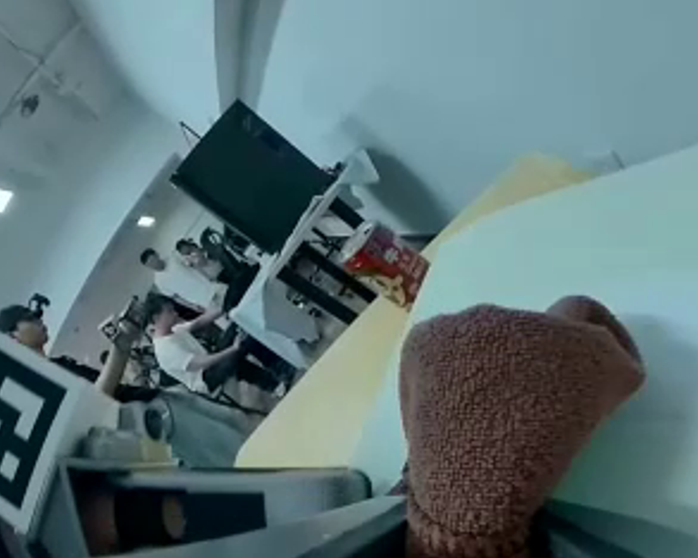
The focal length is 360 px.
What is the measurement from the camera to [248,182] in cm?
142.1

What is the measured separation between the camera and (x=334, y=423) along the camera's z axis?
0.349 m

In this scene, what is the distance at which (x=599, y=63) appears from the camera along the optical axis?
1.806 feet

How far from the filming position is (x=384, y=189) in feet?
6.522

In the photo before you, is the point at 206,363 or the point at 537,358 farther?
the point at 206,363

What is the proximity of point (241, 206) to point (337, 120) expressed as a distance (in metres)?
0.619

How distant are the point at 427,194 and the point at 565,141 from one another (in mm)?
891

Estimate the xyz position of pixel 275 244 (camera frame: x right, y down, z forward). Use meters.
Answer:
(-0.288, -0.134, 1.464)

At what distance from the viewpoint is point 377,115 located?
1392 mm

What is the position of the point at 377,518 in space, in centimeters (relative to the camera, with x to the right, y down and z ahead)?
(0.4, 5.8, 7.8)

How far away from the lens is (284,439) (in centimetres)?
42.8

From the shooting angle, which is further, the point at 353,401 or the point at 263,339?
the point at 263,339

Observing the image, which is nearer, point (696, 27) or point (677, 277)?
point (677, 277)

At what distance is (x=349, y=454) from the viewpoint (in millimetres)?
293

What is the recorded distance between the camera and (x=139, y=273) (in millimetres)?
4121

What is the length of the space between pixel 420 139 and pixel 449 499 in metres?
1.402

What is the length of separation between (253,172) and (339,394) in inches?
48.13

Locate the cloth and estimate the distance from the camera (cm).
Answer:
(510, 394), 6.9 cm
